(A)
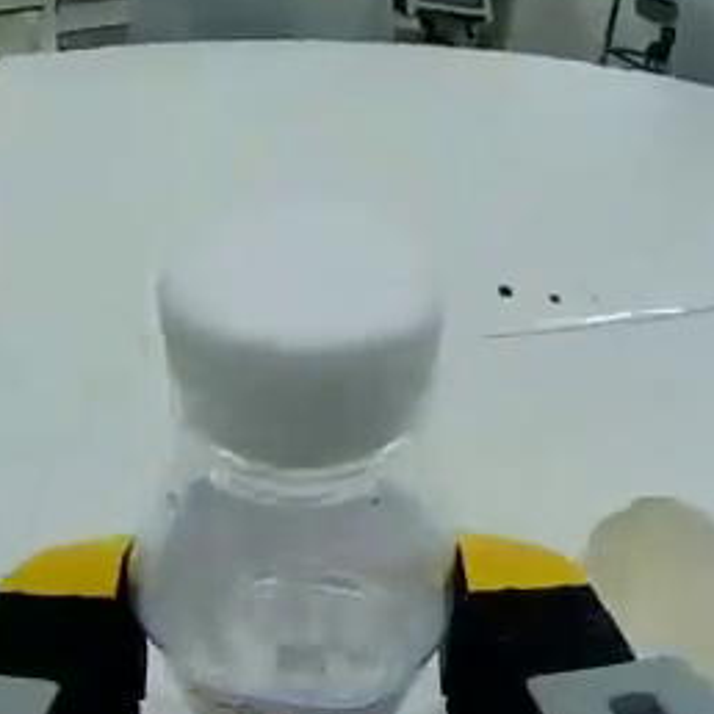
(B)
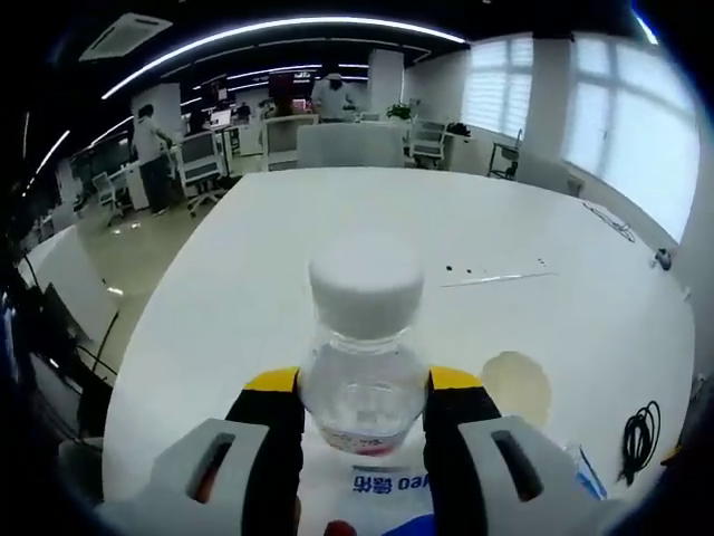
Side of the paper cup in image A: right.
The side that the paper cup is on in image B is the right.
